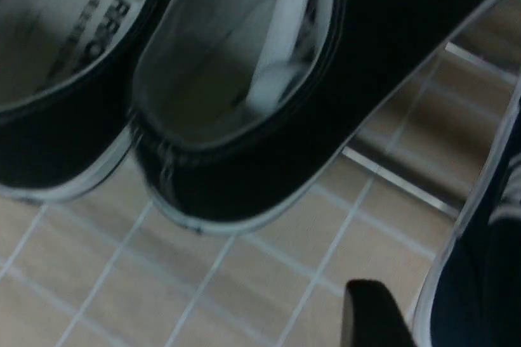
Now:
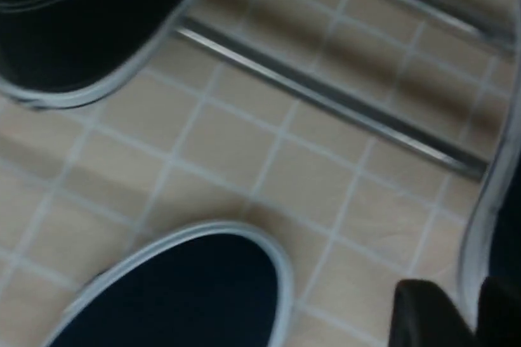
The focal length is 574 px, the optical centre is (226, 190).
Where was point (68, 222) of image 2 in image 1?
[209, 335]
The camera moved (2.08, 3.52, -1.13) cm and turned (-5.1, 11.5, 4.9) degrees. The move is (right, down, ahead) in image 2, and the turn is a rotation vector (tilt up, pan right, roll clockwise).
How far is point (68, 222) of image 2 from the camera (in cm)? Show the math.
Same point in image 1: (209, 335)
Lens distortion: small
With the camera's turn undone = (209, 335) rotated by (5.1, -11.5, -4.9) degrees = (103, 290)
Disparity in y = 290 − 222 = 68 px
Pixels from centre = 290 − 190 = 100 px
Depth = (focal length × move down − pixels from centre × move ahead) ÷ disparity = (574 × 3.52 − 100 × (-1.13)) ÷ 68 = (2020.48 − (-113)) ÷ 68 = 2133.48 ÷ 68 = 31.4 cm
